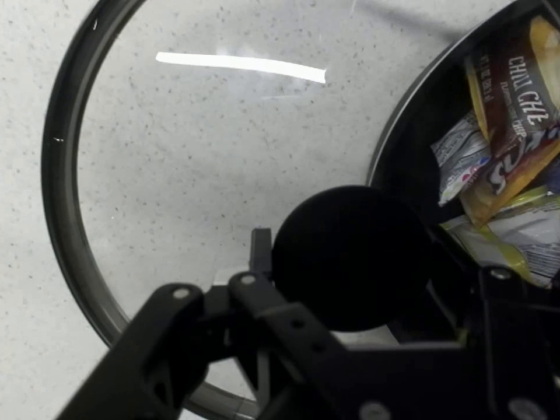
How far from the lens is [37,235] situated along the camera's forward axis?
32.1cm

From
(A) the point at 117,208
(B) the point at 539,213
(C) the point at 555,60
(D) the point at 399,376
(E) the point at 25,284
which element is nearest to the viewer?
(D) the point at 399,376

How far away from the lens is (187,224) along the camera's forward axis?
0.320 meters

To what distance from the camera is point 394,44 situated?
27.9 cm

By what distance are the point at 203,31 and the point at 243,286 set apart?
0.691 feet

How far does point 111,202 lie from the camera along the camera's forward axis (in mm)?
313

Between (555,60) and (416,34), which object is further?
(416,34)

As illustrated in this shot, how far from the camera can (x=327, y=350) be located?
3.37 inches

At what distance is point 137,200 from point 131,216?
0.046 ft

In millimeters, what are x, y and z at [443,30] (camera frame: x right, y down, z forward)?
(106, -116, 277)

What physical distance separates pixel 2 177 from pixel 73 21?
12.4 cm

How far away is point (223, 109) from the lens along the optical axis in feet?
0.955

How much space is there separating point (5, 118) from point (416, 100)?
0.271 m

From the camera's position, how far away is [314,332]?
91 millimetres

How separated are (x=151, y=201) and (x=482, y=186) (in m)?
0.229

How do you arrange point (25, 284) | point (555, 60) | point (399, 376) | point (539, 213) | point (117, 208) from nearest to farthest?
point (399, 376) < point (555, 60) < point (539, 213) < point (117, 208) < point (25, 284)

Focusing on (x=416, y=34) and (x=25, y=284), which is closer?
(x=416, y=34)

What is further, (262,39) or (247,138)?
(247,138)

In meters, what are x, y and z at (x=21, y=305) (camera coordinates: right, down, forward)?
(-0.210, 0.078, 0.342)

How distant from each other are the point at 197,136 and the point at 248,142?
36 millimetres

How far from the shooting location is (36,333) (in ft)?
1.151

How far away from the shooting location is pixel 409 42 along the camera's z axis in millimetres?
280

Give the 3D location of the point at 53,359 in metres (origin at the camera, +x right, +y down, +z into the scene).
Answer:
(-0.193, 0.127, 0.360)
